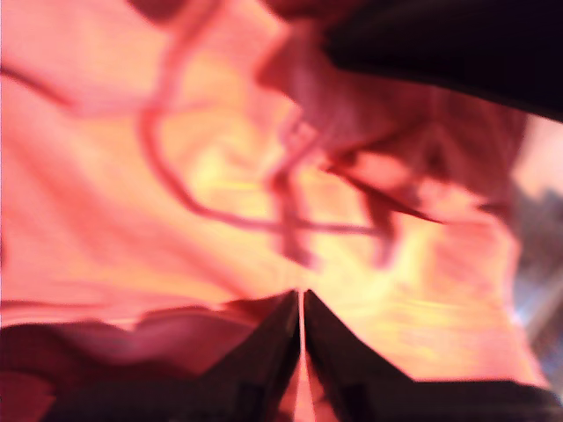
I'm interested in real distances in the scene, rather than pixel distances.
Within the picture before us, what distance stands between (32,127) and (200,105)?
0.056 metres

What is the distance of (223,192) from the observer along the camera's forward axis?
0.523ft

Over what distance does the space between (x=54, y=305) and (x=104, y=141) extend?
0.058 m

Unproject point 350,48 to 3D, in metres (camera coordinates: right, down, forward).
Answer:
(0.022, -0.063, 0.147)

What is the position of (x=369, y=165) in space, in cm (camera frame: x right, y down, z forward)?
(3.7, -2.5, 18.8)

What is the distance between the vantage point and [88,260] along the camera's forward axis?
13.8 centimetres

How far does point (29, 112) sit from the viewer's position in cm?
12.5

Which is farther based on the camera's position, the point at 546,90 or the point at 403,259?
the point at 403,259

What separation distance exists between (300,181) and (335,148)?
2.2cm

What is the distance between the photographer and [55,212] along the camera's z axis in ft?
0.431

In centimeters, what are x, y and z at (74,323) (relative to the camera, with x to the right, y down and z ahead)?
(-7.4, 3.6, 13.7)

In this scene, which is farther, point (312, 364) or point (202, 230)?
point (202, 230)

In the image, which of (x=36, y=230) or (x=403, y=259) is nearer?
(x=36, y=230)

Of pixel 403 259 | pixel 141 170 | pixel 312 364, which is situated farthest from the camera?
pixel 403 259

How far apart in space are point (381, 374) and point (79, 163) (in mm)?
115

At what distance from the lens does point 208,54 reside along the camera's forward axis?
15.0 centimetres

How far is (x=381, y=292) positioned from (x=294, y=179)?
77 mm

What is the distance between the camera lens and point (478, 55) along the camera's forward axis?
12.6 cm

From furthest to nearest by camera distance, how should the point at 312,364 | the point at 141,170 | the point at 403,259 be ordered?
the point at 403,259 > the point at 141,170 > the point at 312,364

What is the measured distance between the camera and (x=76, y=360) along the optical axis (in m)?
0.138

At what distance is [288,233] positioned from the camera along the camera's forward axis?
17.4 centimetres

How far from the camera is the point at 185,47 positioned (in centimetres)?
14.6

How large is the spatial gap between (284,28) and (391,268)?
124 mm
